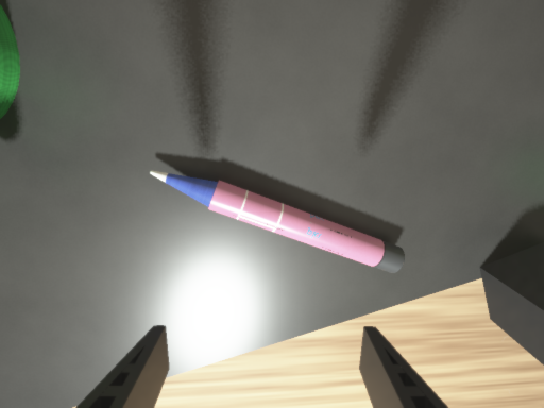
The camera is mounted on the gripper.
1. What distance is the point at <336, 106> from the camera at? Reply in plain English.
The point at <336, 106> sits about 15.1 cm away.
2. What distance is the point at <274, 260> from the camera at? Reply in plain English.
The point at <274, 260> sits about 17.5 cm away.
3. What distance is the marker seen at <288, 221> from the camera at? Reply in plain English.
The marker seen at <288, 221> sits about 15.1 cm away.
